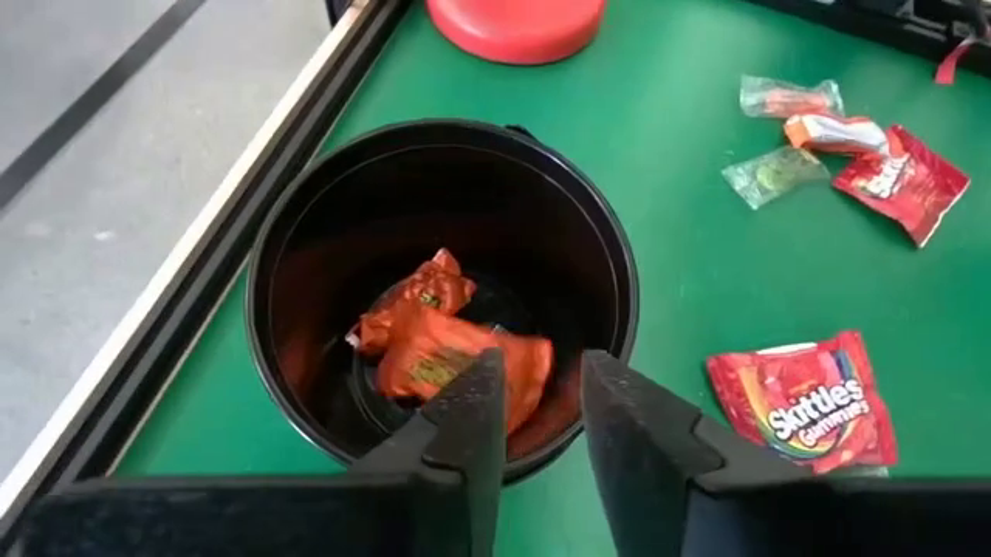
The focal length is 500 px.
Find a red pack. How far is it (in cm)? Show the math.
Pixel: (909, 186)
Opposite edges: (867, 156), (944, 213)
Size in pixels = √((944 - 867)² + (213 - 156)²) = 96 px
Real size ≈ 6.7 cm
Distance = focal length · real size / size in pixels = 500 · 6.7 / 96 = 34.9 cm
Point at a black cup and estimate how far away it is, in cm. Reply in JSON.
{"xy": [435, 184], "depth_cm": 24.8}
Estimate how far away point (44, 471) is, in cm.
23.8
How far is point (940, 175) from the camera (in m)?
0.372
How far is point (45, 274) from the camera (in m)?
1.130
